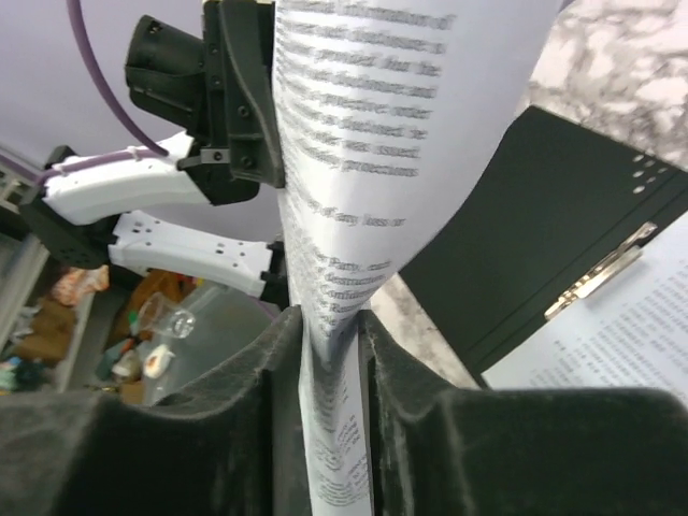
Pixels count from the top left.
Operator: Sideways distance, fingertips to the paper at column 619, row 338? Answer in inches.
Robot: right 10.3 in
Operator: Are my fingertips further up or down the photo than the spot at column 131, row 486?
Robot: up
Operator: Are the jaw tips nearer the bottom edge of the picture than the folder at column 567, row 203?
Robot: yes
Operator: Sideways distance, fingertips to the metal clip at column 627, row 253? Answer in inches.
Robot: right 11.3 in
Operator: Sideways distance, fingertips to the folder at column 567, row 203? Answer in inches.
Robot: right 10.5 in
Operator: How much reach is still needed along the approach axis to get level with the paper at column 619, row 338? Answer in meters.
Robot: ~0.115 m
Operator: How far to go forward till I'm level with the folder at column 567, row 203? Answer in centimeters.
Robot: ~28.8 cm
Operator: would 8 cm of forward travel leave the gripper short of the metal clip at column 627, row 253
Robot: yes
